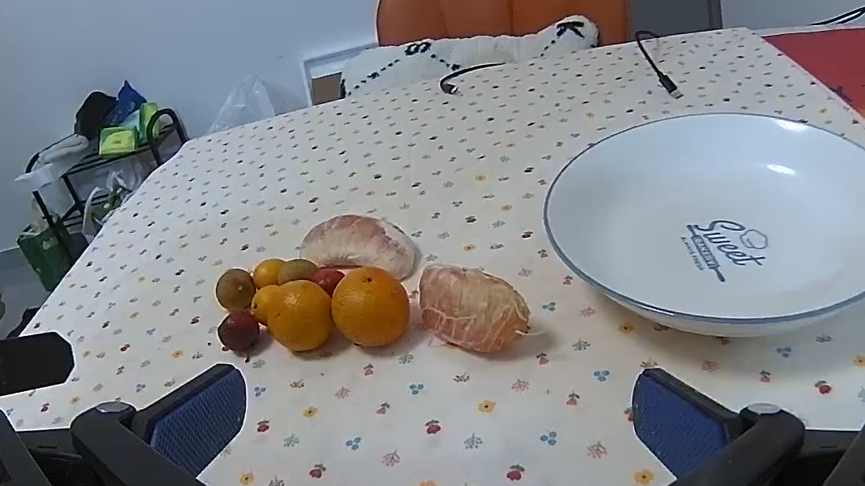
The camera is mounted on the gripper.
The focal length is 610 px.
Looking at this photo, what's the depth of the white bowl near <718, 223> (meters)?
0.325 m
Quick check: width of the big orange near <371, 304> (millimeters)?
39 mm
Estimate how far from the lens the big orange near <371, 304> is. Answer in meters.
0.300 m
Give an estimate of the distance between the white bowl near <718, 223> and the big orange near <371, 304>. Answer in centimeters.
20.1 cm
